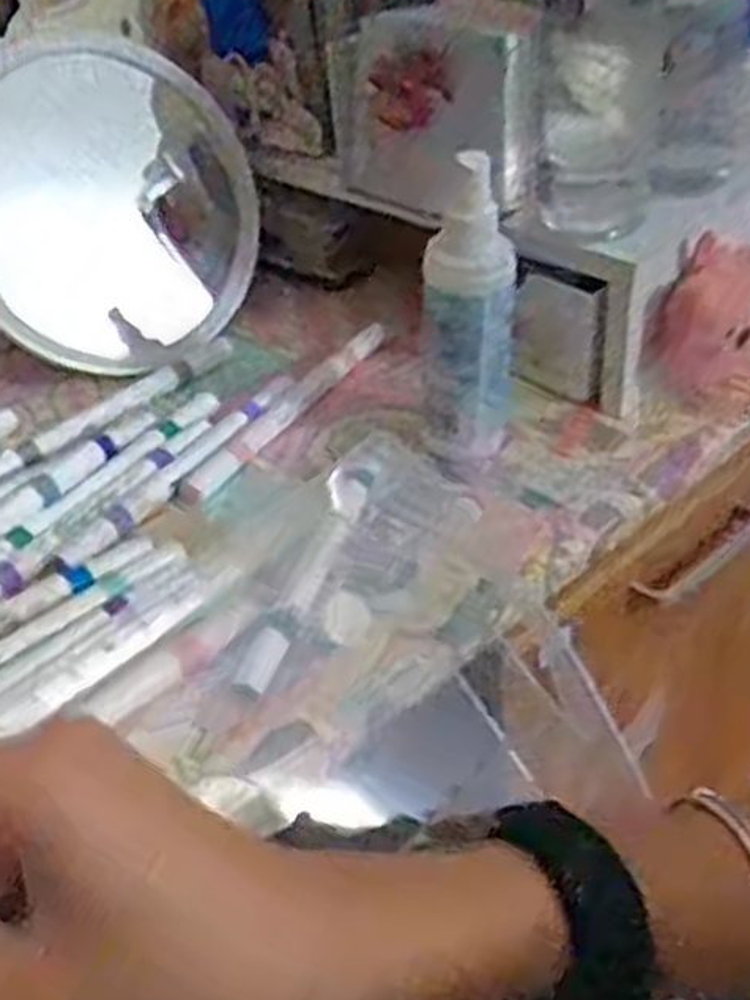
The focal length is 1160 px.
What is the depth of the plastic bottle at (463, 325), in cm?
49.5
